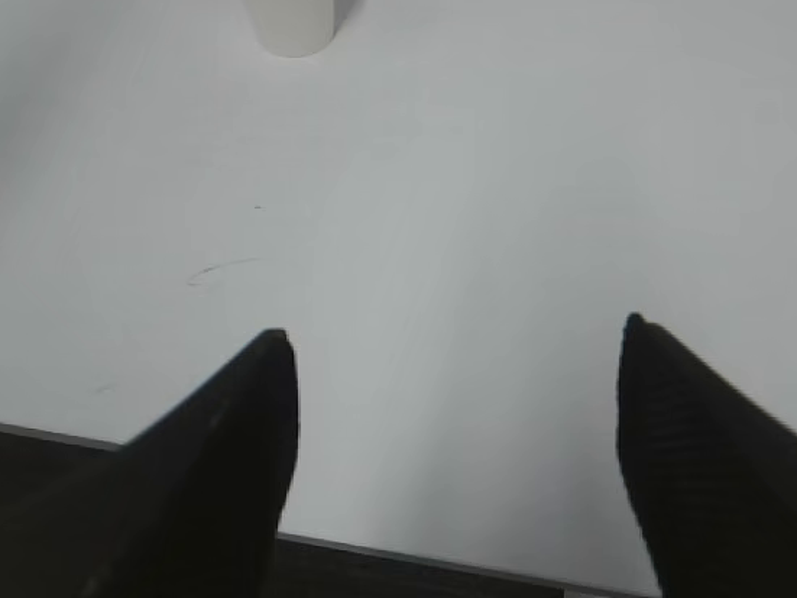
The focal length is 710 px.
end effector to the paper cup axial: 359 mm.
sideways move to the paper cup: Left by 96 mm.
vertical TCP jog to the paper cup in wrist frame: Up by 14 mm.
